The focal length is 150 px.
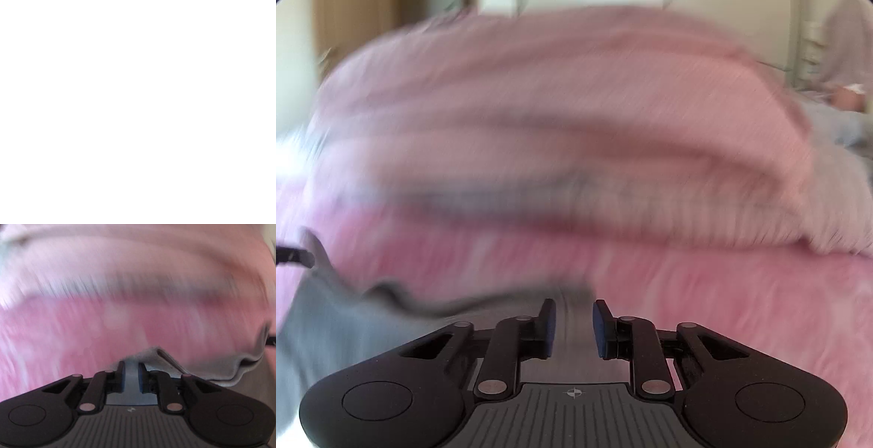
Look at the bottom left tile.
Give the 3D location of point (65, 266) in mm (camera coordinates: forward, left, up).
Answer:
(226, 130, 124)

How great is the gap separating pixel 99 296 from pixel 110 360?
0.470 feet

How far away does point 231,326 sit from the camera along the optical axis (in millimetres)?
316

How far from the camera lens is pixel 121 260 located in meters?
0.25

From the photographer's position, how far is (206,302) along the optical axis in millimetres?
354

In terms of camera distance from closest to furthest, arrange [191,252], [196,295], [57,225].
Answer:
[57,225] → [191,252] → [196,295]

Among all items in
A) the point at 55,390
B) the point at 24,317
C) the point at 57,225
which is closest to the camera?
the point at 55,390

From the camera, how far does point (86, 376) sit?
18.8cm

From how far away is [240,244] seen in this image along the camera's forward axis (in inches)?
9.76

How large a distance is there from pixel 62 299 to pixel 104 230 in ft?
0.52

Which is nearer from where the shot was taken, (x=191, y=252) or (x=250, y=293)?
(x=191, y=252)

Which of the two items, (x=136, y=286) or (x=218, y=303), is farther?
(x=218, y=303)

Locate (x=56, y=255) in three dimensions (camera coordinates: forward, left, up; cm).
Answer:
(20.5, 14.2, 13.9)

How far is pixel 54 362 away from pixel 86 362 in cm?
4.8

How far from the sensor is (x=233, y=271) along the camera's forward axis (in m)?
0.32

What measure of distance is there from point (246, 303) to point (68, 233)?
21.74 inches

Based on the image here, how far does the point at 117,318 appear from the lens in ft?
0.86

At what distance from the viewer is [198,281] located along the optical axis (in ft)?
1.02

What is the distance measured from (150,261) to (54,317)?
8.17 inches

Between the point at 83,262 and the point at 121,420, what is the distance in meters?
0.26

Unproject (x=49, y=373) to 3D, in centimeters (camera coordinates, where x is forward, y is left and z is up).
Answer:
(17.7, 12.1, -5.3)

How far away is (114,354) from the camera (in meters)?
0.22

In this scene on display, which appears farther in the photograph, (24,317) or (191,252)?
(191,252)
